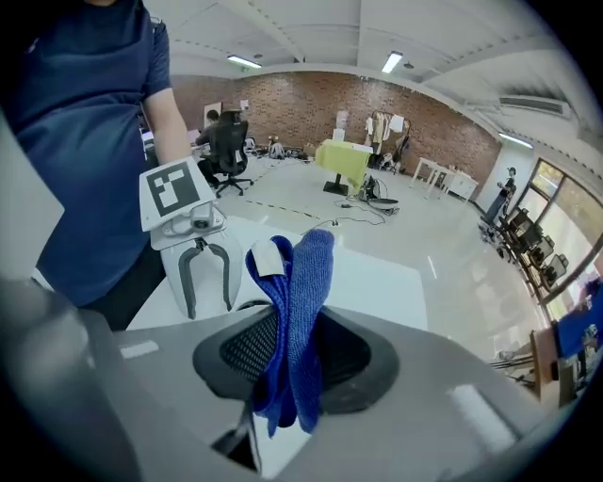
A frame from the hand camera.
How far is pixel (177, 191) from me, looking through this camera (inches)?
5.7 inches
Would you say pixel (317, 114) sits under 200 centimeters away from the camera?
Nope
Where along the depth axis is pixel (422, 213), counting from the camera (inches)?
80.2 inches
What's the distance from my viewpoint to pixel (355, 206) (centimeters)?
195.1 centimeters
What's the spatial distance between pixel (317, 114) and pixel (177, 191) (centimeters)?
468.7 centimeters
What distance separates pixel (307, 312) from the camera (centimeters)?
9.2 centimeters
